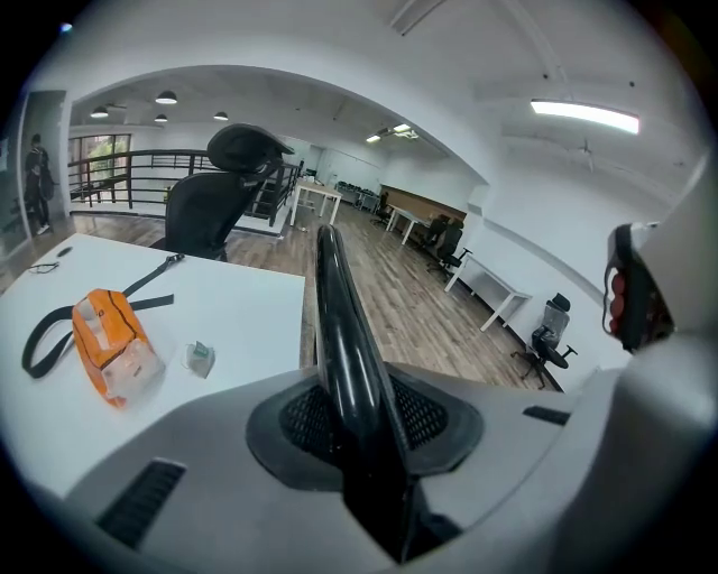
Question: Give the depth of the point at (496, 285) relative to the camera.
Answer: 8.8 feet

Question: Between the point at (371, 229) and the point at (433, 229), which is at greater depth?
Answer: the point at (371, 229)

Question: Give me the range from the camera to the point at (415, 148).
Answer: 15.6 feet

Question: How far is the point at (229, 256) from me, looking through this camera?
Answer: 5.0 feet

